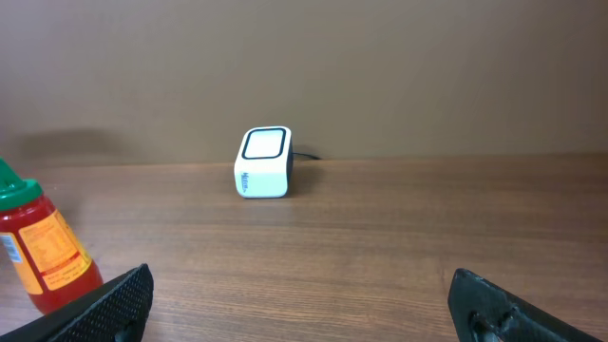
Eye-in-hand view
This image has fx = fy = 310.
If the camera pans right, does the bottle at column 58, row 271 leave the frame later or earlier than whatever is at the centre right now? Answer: earlier
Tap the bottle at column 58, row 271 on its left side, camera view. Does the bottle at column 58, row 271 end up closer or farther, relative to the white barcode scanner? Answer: closer
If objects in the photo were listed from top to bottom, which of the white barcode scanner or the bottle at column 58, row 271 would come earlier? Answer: the white barcode scanner
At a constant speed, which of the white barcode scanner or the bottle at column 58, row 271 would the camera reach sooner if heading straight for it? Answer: the bottle
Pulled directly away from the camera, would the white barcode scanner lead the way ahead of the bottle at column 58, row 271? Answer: yes
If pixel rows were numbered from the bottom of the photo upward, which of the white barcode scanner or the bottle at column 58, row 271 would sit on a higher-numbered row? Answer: the white barcode scanner
